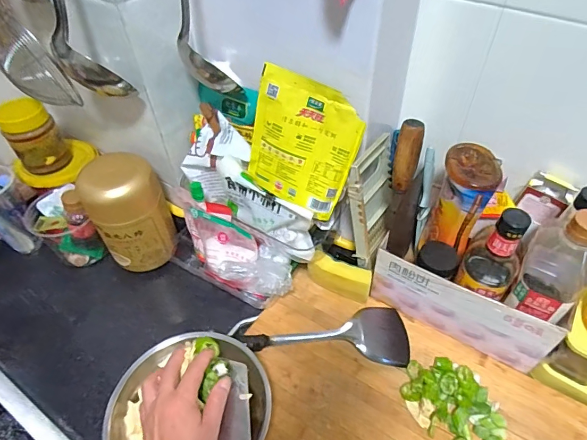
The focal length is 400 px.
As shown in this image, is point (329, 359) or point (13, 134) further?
point (13, 134)

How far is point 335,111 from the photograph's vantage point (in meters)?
0.486

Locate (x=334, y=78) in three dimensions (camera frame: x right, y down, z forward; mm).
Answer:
(50, -174, 494)

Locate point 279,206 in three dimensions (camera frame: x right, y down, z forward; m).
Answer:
(-0.018, -0.017, 0.535)

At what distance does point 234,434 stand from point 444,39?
0.572m

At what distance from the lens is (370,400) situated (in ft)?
1.744

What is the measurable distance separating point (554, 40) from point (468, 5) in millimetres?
130

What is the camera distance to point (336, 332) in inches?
22.46

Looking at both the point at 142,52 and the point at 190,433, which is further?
the point at 142,52

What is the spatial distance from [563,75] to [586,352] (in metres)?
0.376

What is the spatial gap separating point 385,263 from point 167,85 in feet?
1.308

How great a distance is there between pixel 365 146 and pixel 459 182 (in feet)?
0.423

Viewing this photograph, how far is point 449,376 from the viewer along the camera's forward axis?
0.528 m

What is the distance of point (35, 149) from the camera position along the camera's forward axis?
648mm

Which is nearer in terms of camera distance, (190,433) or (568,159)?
(190,433)

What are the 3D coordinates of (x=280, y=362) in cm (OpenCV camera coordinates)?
(-1.8, 20.0, 56.9)

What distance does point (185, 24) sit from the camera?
498mm

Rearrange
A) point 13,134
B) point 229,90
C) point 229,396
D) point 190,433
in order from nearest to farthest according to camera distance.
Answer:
point 190,433
point 229,396
point 229,90
point 13,134

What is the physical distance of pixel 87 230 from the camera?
65.8cm

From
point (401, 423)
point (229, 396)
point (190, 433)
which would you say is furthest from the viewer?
point (401, 423)

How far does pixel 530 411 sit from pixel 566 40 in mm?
500

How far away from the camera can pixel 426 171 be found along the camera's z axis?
0.590 meters

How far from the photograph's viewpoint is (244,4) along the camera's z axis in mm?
518
